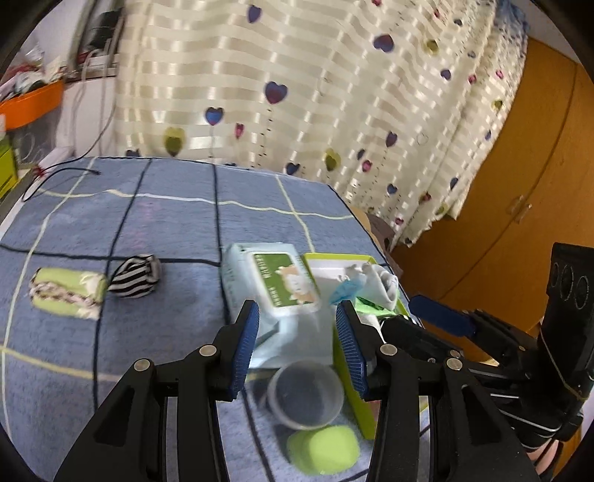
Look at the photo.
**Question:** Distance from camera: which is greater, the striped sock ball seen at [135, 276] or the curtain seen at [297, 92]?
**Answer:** The curtain.

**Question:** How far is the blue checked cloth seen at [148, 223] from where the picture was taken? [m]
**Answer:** 0.308 meters.

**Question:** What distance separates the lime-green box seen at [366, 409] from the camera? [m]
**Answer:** 0.202 meters.

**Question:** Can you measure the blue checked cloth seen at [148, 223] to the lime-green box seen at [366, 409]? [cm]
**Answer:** 39.9 centimeters.

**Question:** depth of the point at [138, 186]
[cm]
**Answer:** 35.1 centimeters.

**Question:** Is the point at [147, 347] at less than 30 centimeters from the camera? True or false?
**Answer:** True.

